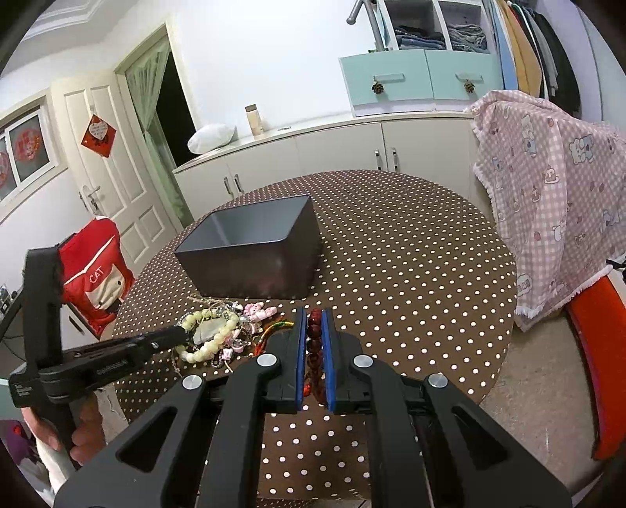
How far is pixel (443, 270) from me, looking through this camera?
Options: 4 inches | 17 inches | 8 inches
8 inches
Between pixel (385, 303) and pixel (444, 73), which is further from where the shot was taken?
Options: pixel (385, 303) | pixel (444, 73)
pixel (444, 73)
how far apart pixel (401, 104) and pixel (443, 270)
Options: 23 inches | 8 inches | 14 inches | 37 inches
37 inches
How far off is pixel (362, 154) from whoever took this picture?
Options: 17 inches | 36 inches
36 inches
